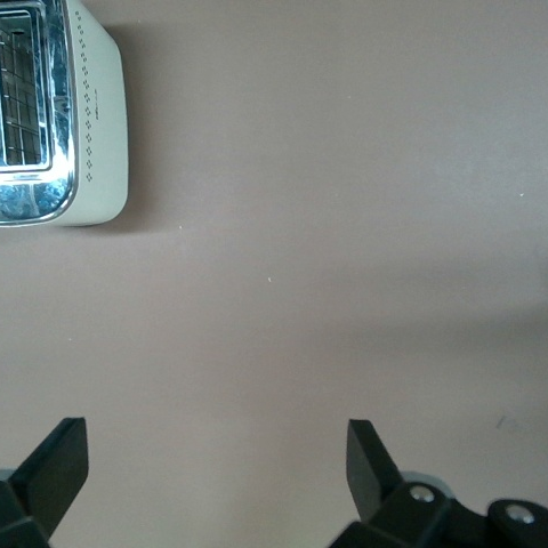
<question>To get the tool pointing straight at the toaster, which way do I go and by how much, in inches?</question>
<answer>Correction is 8.5 inches to the left and 9.2 inches up.</answer>
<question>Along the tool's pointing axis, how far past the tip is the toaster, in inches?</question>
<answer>Looks like 11.7 inches.</answer>
